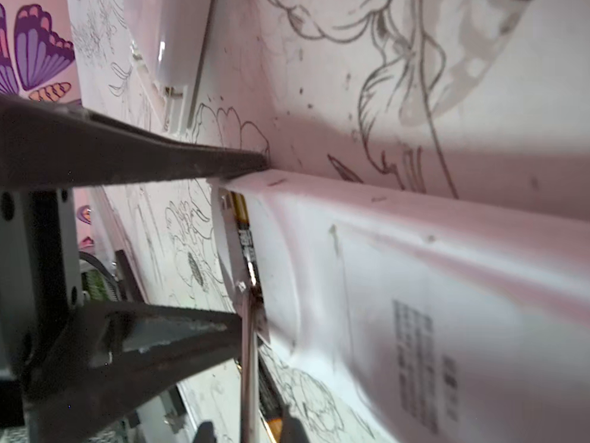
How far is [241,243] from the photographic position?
0.14 m

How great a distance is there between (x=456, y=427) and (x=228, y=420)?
22.4 cm

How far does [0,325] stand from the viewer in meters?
0.10

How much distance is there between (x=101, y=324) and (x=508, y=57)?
14.8cm

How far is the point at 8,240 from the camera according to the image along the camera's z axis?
102 millimetres

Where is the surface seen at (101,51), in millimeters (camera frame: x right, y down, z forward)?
(-160, -131, 312)

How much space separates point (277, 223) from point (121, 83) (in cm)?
23.7

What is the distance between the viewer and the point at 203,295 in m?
0.25

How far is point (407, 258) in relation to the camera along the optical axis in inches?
3.01

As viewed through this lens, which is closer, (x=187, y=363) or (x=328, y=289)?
(x=328, y=289)

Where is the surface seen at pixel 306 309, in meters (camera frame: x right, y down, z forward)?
(0.002, 0.022, 0.111)

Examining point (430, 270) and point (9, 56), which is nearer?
point (430, 270)

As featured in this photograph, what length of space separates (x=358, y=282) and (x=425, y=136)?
0.03m

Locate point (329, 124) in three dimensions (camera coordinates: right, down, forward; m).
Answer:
(0.009, -0.024, 0.110)

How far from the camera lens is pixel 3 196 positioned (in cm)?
10.0

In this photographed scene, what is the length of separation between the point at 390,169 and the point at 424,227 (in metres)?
0.03

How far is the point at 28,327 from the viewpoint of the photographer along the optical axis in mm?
113

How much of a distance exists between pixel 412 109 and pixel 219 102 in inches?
3.76

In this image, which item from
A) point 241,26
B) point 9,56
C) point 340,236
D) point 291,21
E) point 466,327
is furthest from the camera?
point 9,56

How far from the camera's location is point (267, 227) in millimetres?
116

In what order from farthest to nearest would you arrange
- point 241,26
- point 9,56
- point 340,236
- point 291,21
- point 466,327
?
point 9,56 → point 241,26 → point 291,21 → point 340,236 → point 466,327

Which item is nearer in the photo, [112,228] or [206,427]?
[206,427]

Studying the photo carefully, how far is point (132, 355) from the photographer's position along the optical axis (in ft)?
0.41
